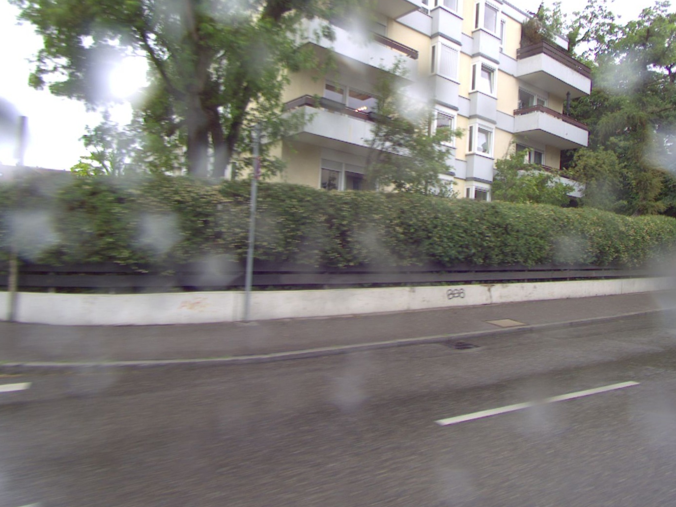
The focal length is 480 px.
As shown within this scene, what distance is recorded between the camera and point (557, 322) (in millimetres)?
9738

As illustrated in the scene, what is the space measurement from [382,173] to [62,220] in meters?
5.98

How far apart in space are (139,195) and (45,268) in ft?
7.35

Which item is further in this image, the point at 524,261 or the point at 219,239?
the point at 524,261

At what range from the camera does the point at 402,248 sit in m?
9.91

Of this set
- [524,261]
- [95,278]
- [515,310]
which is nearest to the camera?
[95,278]

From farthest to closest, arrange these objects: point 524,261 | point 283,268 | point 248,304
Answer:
point 524,261, point 283,268, point 248,304

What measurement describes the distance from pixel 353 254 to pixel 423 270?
1992mm

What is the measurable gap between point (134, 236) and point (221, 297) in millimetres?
1632

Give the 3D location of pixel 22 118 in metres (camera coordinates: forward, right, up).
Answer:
(7.80, -4.97, 2.05)

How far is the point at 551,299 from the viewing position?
40.2 feet

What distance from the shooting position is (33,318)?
7.79m

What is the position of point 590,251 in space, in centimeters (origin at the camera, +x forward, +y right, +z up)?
(1390, 741, 6)

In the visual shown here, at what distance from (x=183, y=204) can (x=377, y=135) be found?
4361 mm

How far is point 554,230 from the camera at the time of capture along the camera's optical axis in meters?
12.9

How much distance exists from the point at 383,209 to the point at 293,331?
286 cm

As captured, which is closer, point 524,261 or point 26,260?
point 26,260

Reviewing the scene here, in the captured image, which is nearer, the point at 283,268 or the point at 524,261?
the point at 283,268

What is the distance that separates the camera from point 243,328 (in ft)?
26.9

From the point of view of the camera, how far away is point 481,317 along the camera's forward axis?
9.45 meters

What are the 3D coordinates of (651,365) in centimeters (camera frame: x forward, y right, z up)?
(1595, 1055, -362)

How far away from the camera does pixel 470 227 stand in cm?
1076

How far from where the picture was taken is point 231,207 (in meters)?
8.08
